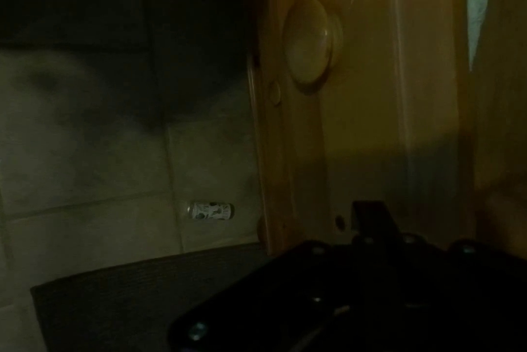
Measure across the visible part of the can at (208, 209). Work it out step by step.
True size ≈ 11.5 cm
Endpoints: (185, 209), (234, 211)
Apparent size = √((234 − 185)² + (211 − 209)²) = 49 px
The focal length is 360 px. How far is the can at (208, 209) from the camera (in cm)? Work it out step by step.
Depth = focal length × true size ÷ apparent size = 360 × 11.5 ÷ 49 = 84.5 cm
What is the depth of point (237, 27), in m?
0.834
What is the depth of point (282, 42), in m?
0.229
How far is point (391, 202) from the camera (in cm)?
19.7
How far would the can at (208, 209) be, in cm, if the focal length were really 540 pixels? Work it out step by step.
Depth = focal length × true size ÷ apparent size = 540 × 11.5 ÷ 49 = 126.7 cm
